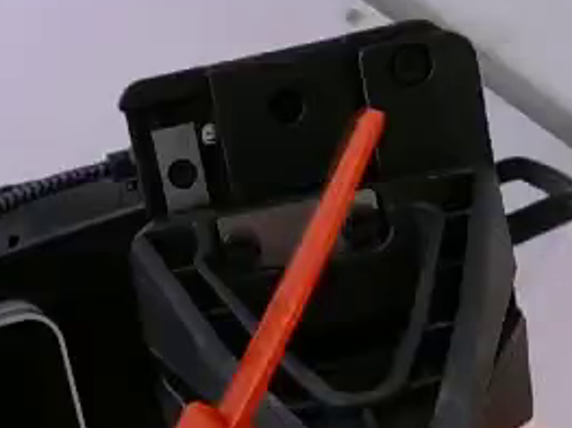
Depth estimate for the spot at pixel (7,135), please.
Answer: 32.5 in
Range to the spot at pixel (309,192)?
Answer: 6.5 in
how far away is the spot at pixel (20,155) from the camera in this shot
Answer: 32.6 in
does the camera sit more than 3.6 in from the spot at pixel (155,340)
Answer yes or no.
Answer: yes
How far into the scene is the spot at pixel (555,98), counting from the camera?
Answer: 35.8 in
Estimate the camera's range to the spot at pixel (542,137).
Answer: 36.9 in
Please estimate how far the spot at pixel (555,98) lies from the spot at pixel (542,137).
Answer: 1.8 in
